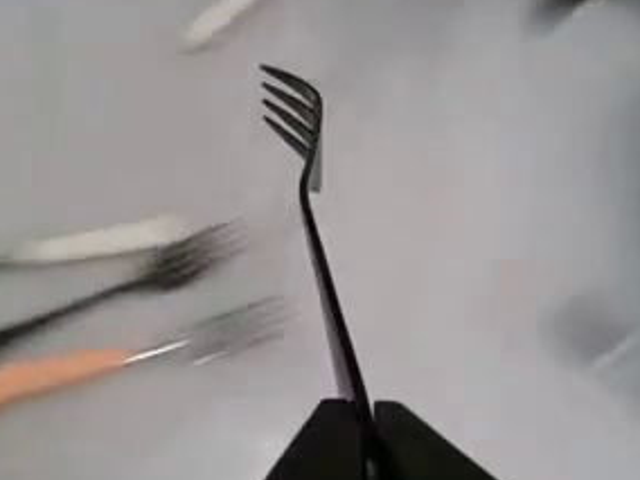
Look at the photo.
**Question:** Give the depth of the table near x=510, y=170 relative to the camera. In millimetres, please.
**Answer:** about 526 millimetres

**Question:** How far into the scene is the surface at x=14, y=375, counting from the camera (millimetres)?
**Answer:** about 362 millimetres

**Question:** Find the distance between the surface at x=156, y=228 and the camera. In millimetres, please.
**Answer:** about 420 millimetres

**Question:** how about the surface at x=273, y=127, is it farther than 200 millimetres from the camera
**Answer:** yes

